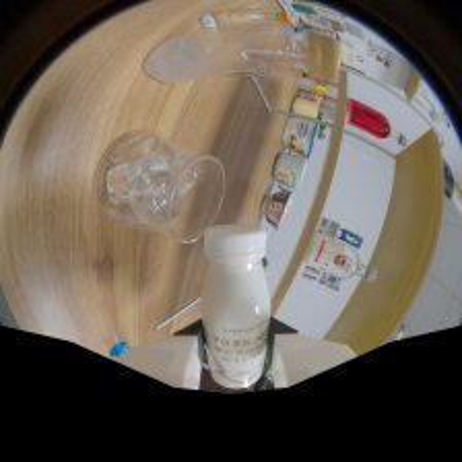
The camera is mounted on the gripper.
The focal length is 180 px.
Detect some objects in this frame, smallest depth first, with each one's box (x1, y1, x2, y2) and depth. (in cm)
1. clear glass cup: [95, 130, 225, 243], 10.0 cm
2. clear bottle: [305, 235, 377, 283], 16.2 cm
3. blue plastic object: [109, 342, 128, 359], 17.8 cm

